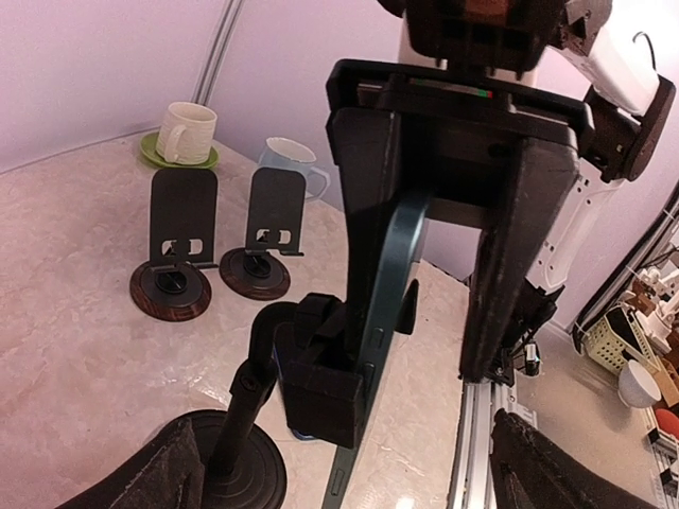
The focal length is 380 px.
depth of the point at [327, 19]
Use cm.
65.2 cm

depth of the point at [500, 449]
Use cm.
8.6 cm

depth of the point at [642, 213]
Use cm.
59.3 cm

